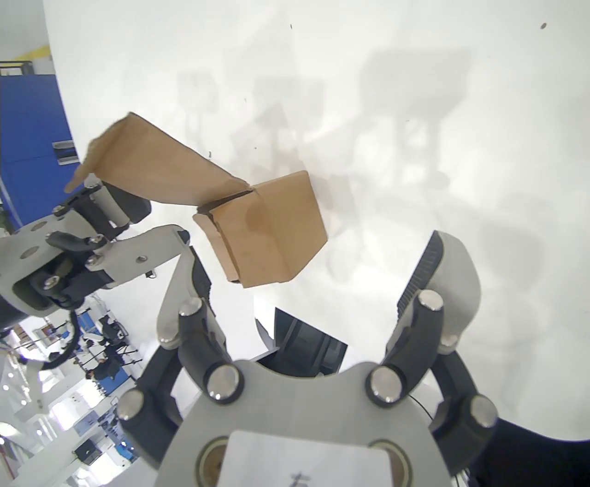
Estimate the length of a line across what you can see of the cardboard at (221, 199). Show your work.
True span ≈ 17.3 cm
Opposite edges: (102, 134), (316, 252)
Span in the image = √((316 − 102)² + (252 − 134)²) = 244 px
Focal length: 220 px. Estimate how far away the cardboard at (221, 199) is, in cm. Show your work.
Depth = focal length × true span ÷ span in the image = 220 × 17.3 ÷ 244 = 15.6 cm
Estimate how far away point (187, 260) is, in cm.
10.4
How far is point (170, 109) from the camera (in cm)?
27.9
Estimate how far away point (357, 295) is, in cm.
25.4
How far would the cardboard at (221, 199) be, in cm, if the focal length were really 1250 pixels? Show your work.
Depth = focal length × true span ÷ span in the image = 1250 × 17.3 ÷ 244 = 88.6 cm
